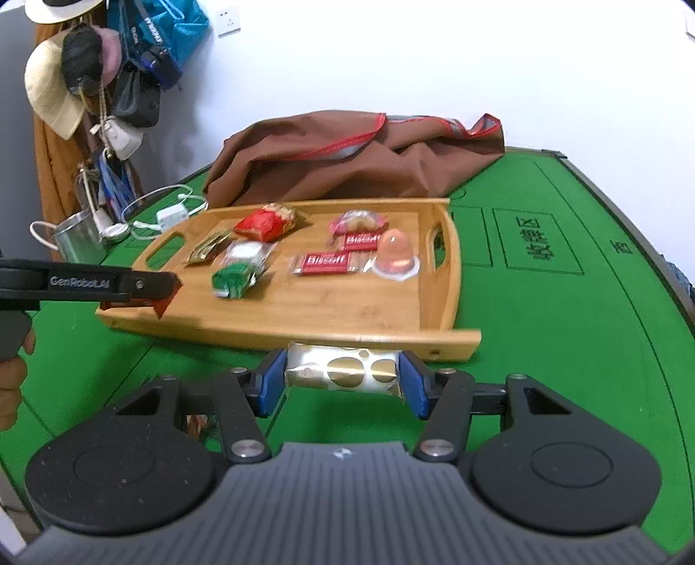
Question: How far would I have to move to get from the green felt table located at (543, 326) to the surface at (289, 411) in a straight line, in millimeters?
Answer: 216

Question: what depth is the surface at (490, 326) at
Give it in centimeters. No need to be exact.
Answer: 25

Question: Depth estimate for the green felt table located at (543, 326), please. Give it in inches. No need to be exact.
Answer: 9

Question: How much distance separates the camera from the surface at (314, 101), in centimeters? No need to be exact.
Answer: 80

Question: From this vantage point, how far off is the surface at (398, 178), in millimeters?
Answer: 400

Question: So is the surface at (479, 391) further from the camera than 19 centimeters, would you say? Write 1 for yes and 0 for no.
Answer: 0

